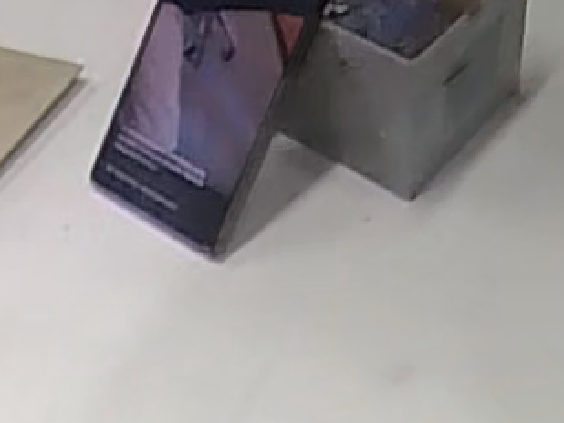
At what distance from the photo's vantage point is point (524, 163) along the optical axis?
50.6 cm

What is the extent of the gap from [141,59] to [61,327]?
118mm

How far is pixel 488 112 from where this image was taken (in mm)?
507

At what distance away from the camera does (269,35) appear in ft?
1.486

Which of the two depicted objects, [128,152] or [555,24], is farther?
[555,24]

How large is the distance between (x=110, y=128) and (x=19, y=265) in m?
0.070

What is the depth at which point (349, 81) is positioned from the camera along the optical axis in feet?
1.473

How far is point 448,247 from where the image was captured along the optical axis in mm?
473

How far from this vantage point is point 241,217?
0.471 m

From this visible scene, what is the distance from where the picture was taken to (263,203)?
47.9cm

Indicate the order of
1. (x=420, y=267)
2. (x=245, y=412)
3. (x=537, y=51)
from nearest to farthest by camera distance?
1. (x=245, y=412)
2. (x=420, y=267)
3. (x=537, y=51)

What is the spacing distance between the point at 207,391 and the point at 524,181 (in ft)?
0.581

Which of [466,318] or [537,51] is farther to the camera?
[537,51]

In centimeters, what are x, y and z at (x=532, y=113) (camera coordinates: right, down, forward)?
(12.2, -4.7, 52.4)

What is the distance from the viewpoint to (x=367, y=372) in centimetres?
42.8

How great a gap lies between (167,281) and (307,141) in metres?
0.087

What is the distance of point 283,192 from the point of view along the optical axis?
492 millimetres

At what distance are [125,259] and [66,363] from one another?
53 mm

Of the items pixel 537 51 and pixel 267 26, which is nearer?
pixel 267 26

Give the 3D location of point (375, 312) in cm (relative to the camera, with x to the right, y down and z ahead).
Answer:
(3.8, 4.1, 44.7)

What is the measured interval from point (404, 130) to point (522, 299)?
0.294 feet

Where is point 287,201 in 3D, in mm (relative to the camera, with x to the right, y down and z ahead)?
(3, -5, 492)

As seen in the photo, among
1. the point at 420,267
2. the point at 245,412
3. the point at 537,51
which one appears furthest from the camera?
the point at 537,51
